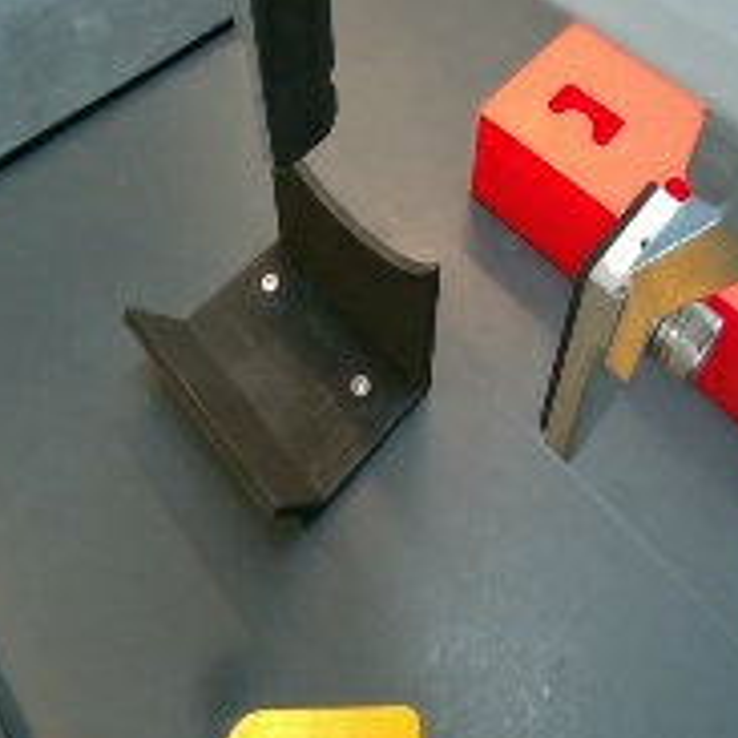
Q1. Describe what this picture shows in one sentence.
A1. A dark angled holder with a curved upright side stands on a grey surface, with red blocky objects and a metal-and-tan part at the right and a yellow piece at the bottom edge.

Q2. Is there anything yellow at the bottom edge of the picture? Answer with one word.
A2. Yes

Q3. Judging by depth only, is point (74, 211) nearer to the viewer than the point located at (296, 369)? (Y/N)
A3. N

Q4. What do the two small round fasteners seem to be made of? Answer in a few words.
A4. Shiny silvery metal

